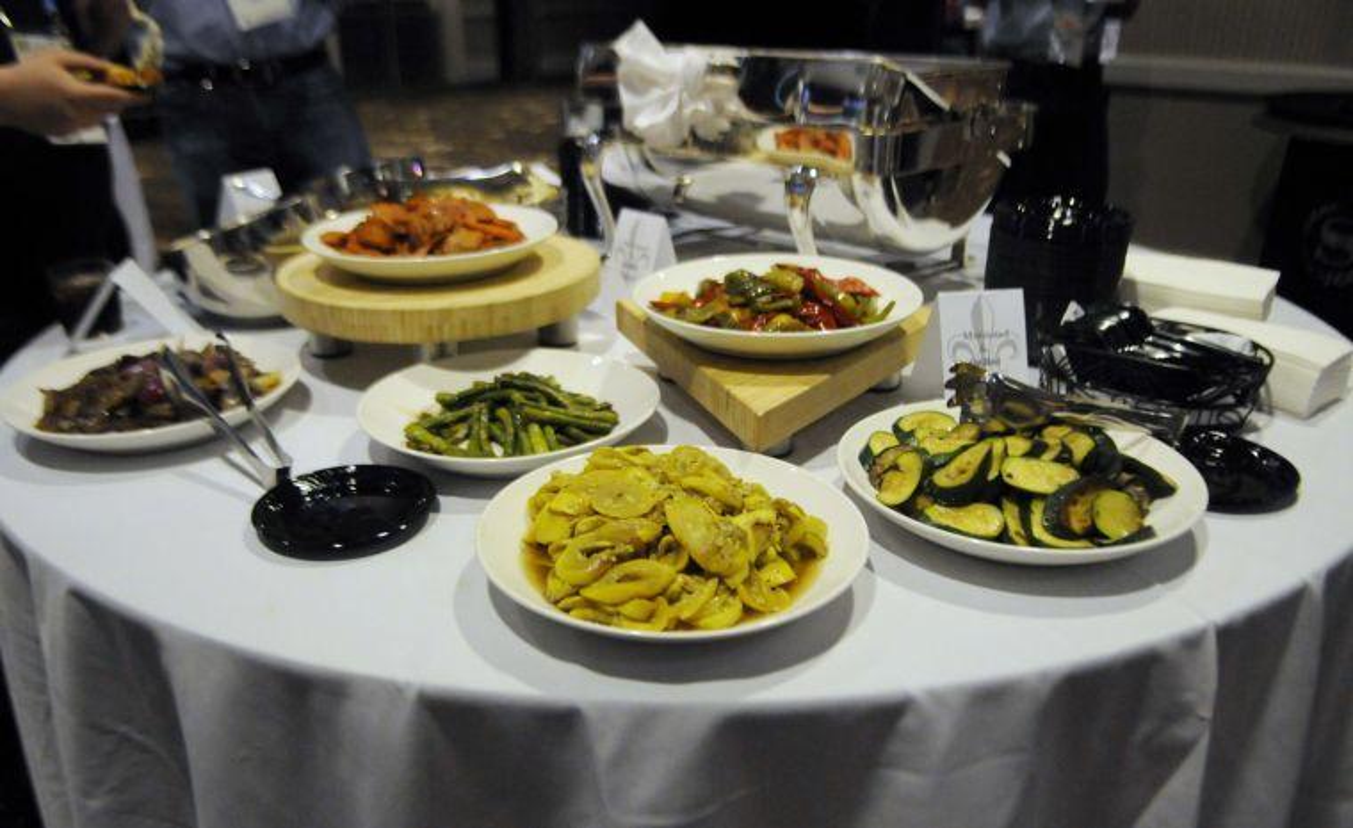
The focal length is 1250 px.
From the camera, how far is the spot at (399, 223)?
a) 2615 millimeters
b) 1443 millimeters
b
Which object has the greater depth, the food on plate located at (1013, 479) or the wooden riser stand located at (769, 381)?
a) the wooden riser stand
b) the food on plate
a
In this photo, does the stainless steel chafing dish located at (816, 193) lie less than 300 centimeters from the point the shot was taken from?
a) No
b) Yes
b
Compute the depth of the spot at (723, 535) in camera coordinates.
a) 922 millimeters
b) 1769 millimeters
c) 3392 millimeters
a
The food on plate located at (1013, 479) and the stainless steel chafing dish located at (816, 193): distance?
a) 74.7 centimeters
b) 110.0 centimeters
a
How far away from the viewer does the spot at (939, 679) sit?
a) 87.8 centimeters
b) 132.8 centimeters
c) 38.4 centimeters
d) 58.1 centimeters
a
